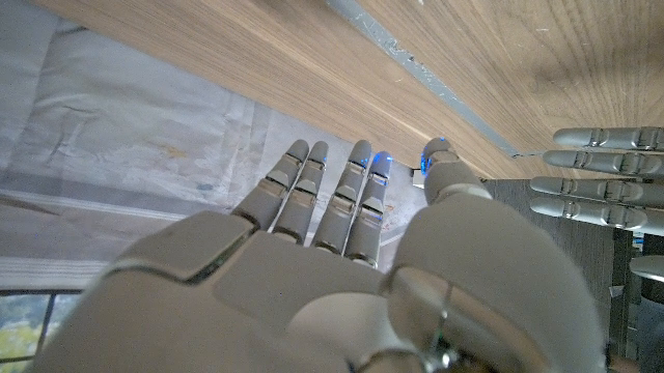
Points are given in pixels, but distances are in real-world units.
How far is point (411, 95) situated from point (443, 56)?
0.080 m

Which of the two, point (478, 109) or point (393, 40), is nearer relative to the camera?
point (393, 40)

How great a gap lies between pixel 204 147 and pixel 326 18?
0.856 ft

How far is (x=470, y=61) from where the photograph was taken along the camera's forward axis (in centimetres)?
23.3

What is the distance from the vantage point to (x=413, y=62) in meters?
0.248

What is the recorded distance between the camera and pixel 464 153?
498 millimetres

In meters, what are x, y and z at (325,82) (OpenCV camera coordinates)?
(-0.015, -0.142, 0.315)

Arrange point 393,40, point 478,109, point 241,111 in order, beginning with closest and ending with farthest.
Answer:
1. point 393,40
2. point 478,109
3. point 241,111

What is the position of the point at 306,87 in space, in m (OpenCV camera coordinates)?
(-0.043, -0.145, 0.337)

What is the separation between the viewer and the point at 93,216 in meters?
0.285

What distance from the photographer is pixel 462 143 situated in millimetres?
442

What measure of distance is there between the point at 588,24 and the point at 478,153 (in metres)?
0.329

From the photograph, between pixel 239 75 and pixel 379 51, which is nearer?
pixel 379 51

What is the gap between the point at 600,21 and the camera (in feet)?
0.562

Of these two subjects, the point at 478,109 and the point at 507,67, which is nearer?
the point at 507,67

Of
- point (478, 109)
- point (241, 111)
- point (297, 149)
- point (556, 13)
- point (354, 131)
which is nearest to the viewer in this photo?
point (297, 149)

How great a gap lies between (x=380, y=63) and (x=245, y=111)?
0.828 feet

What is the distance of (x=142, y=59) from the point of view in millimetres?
319

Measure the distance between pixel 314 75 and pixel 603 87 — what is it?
1.025 ft

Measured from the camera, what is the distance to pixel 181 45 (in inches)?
11.28

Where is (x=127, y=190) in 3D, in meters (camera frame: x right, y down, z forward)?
(-0.275, -0.005, 0.304)

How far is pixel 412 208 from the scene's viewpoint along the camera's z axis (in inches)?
27.13

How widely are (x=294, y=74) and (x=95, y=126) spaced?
25.6 cm
